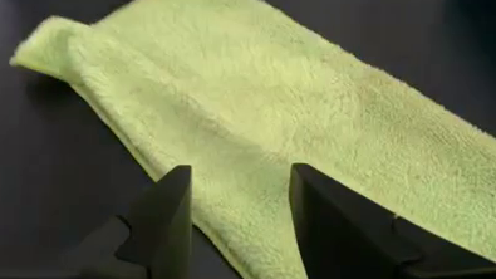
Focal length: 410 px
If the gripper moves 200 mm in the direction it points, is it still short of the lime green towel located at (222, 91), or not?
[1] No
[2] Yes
1
